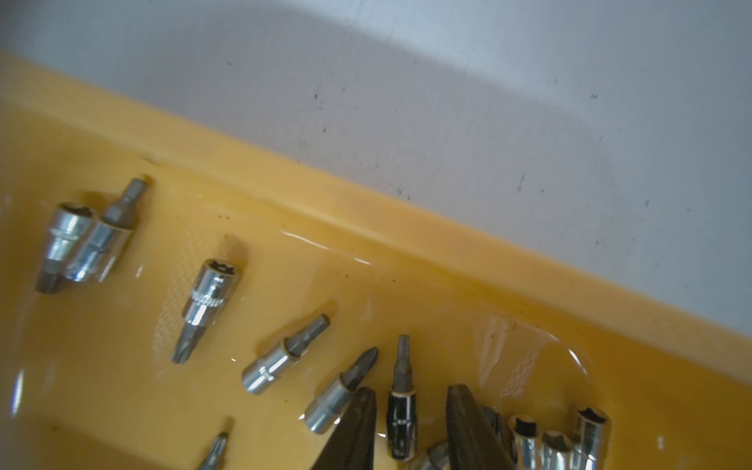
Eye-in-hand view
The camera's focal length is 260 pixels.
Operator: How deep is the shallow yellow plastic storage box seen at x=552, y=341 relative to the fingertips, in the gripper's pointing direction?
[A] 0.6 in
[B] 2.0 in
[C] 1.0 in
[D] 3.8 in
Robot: [A] 0.6 in
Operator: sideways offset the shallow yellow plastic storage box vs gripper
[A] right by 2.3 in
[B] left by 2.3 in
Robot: [A] right by 2.3 in
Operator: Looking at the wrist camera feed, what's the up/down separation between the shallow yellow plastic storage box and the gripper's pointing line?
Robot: Up by 0.4 in.
